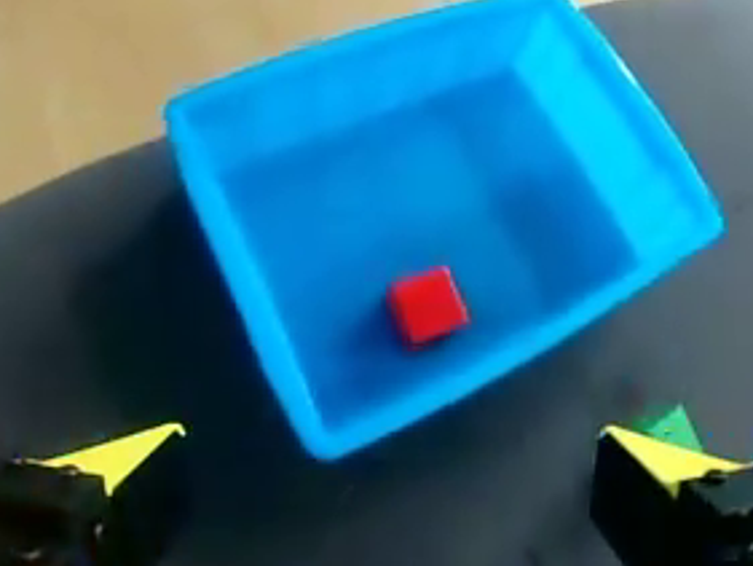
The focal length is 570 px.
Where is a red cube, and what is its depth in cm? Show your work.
Position in the image: (427, 301)
Edge pixels: (392, 322), (460, 291)
Apparent size = √((460 − 392)² + (322 − 291)²) = 75 px
True size ≈ 3.4 cm
Depth = focal length × true size ÷ apparent size = 570 × 3.4 ÷ 75 = 25.8 cm
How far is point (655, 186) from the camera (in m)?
0.28
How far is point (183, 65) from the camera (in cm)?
115.1
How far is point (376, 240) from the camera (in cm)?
29.6
